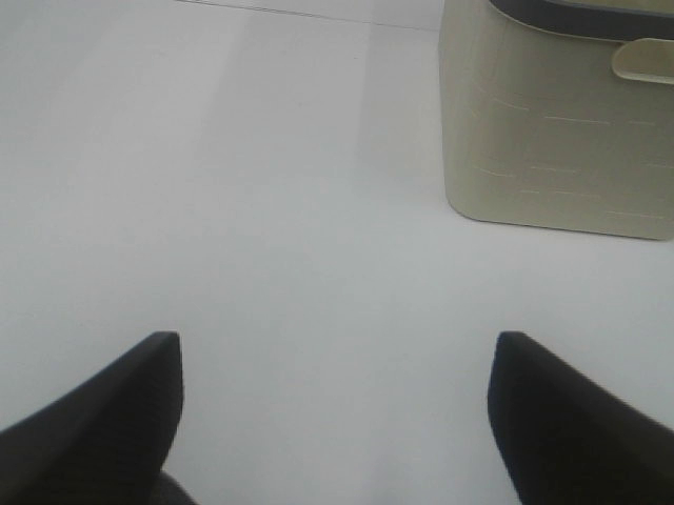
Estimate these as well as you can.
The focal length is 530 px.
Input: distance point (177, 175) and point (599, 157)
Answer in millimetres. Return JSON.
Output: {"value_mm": 364}
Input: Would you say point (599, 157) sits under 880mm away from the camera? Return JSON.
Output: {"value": true}
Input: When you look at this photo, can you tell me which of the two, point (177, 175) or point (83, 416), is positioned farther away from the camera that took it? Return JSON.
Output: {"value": "point (177, 175)"}
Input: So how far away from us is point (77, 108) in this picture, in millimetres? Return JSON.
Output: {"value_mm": 558}
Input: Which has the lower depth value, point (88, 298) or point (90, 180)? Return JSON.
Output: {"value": "point (88, 298)"}
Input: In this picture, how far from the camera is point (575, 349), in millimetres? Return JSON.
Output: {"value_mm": 406}
